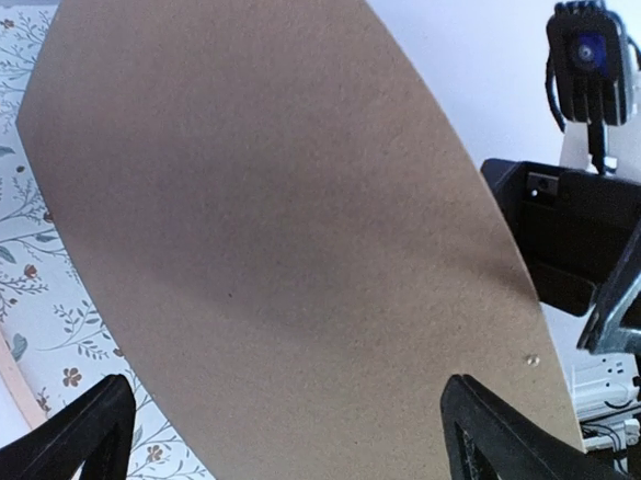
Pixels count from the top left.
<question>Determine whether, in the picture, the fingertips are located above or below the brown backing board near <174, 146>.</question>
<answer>below</answer>
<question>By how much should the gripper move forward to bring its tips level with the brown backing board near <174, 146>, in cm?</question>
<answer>12.3 cm</answer>
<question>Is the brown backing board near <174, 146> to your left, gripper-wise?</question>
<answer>yes</answer>
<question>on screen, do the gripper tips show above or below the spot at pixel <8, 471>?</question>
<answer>above</answer>
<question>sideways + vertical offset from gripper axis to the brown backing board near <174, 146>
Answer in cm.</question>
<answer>left 6.0 cm; up 3.7 cm</answer>
